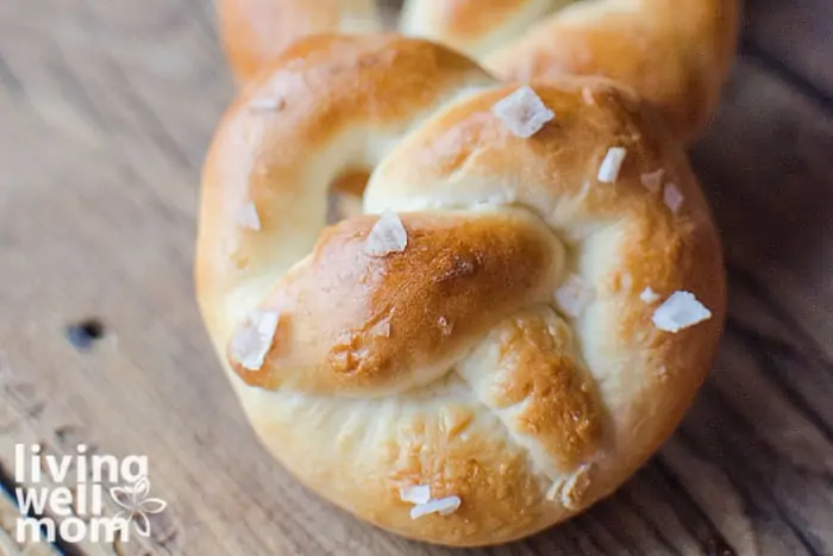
What's the camera's distance to the coarse salt flake @ (x=523, y=112)? -> 245 millimetres.
Set the gripper width for the pretzel loop @ (x=450, y=286): how wide is it? -> 90 millimetres.
depth of the pretzel loop @ (x=450, y=286) -> 235 millimetres.
Quick check: the coarse salt flake @ (x=523, y=112) wider than 20 millimetres? True or false? -> False.
